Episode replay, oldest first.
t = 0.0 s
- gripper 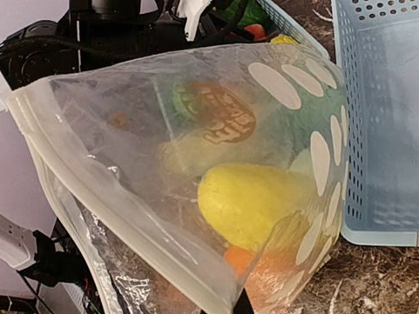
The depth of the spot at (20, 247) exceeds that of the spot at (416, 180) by 155 millimeters.
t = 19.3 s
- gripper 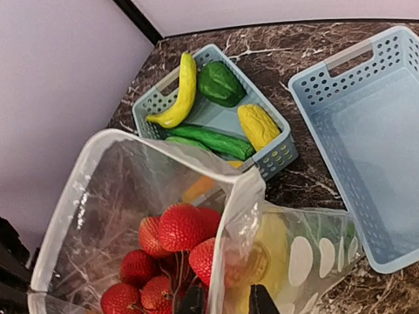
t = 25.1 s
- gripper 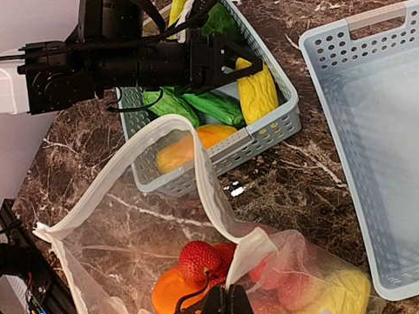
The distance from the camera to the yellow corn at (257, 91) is 357 millimeters.
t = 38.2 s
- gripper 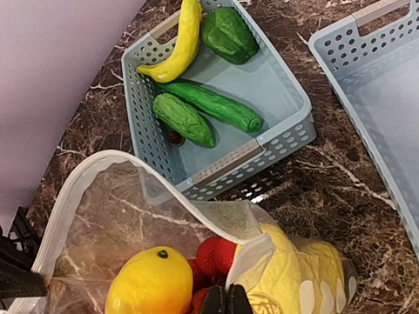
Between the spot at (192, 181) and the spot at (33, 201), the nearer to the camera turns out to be the spot at (192, 181).
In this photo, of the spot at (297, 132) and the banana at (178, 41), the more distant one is the banana at (178, 41).
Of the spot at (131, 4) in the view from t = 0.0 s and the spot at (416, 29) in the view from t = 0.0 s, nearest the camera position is the spot at (131, 4) in the view from t = 0.0 s.
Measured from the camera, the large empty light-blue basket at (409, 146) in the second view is 351 millimeters away.
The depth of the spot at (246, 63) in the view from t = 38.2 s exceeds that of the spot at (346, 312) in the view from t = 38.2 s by 179 millimeters.
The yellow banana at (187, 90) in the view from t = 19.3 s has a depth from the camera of 534 millimeters.
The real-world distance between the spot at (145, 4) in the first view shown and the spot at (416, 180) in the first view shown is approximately 734 millimeters.
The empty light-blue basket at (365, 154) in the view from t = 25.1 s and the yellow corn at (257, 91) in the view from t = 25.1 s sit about 151 millimeters from each other.
